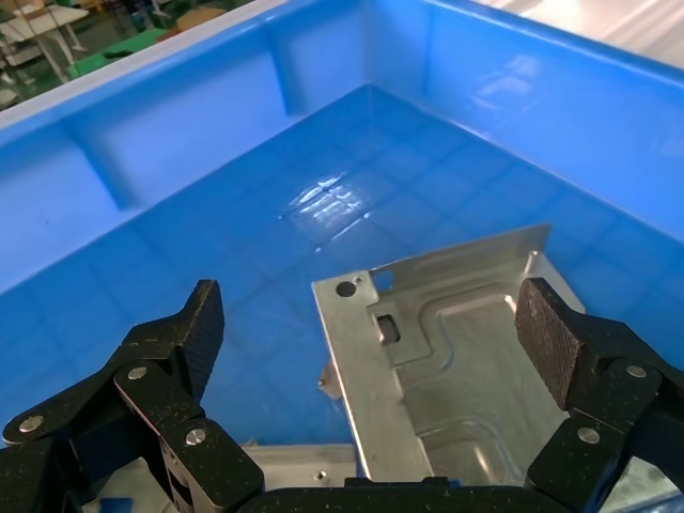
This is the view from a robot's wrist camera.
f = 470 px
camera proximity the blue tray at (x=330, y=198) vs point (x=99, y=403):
point (x=99, y=403)
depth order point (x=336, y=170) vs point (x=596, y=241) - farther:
point (x=336, y=170)
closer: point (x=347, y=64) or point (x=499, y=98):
point (x=499, y=98)
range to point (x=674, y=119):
9.2 inches
